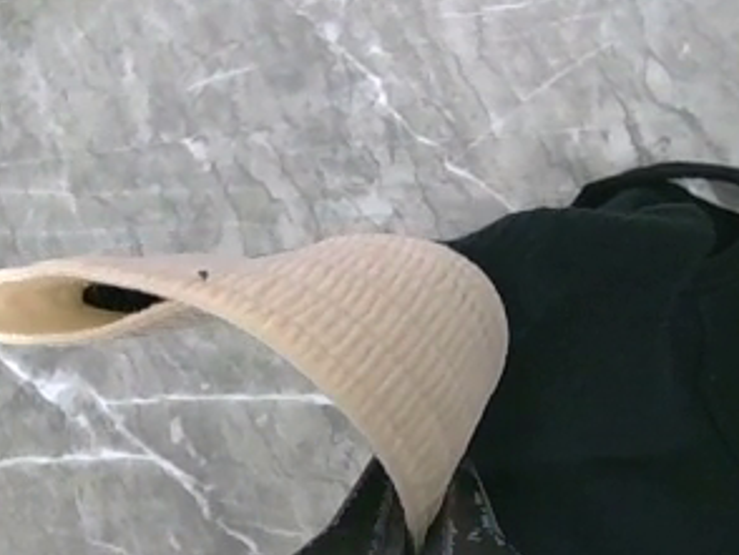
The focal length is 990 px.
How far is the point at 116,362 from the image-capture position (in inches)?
14.69

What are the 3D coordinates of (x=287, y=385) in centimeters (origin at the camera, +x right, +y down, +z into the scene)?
(-2.8, 3.8, 34.5)

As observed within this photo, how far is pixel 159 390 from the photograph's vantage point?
36.4 centimetres

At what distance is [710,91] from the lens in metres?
0.315

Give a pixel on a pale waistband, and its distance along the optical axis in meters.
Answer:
(330, 320), 0.120 meters

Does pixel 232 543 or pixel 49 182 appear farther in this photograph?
pixel 49 182

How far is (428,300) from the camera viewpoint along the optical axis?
130 millimetres

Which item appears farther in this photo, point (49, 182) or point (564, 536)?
point (49, 182)

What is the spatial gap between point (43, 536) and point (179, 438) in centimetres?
6.5

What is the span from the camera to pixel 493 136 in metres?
0.339

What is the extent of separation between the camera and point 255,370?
0.351m

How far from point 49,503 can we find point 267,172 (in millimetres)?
146

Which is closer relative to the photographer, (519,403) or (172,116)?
(519,403)

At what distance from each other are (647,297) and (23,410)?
239 millimetres

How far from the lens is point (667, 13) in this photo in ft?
1.073

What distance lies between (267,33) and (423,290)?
0.274m

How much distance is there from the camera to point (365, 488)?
12.6cm

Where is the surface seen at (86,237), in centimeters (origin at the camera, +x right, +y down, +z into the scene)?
(-10.7, -1.4, 39.2)
